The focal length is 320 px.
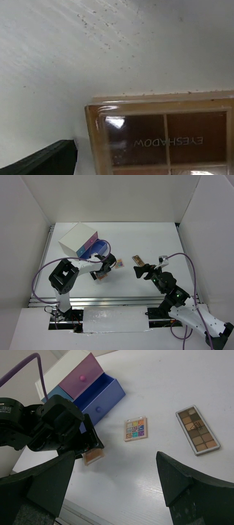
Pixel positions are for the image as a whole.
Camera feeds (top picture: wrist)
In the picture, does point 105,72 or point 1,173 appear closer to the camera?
point 1,173

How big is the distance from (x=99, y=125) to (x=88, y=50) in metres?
0.03

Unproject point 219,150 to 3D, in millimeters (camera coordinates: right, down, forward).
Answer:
(46, 29, 139)

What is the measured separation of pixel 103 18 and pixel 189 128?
0.195 ft

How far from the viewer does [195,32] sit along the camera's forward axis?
0.13 m

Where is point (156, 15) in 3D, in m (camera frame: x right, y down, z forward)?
(0.016, -0.030, 0.134)

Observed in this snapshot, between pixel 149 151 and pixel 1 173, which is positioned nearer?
pixel 1 173

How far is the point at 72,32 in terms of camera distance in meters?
0.14

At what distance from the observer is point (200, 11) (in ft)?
0.43

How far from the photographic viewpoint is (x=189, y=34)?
13.3 cm

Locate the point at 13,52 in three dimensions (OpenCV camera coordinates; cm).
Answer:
(-4.4, -1.5, 15.0)

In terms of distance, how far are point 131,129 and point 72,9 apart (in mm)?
56

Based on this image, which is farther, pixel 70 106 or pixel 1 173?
pixel 70 106

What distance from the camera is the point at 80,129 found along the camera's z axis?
15.4cm

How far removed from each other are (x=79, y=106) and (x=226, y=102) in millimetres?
66

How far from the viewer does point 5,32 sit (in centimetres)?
14.8

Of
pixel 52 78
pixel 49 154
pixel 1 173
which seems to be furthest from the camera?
pixel 52 78

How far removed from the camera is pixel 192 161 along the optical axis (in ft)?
0.47

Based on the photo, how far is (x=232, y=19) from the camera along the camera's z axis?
128mm

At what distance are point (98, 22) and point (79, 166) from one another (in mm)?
70

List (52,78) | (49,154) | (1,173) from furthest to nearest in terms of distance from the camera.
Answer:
(52,78), (49,154), (1,173)

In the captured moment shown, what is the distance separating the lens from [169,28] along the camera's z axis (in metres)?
0.13

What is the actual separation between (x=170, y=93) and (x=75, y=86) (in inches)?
1.67
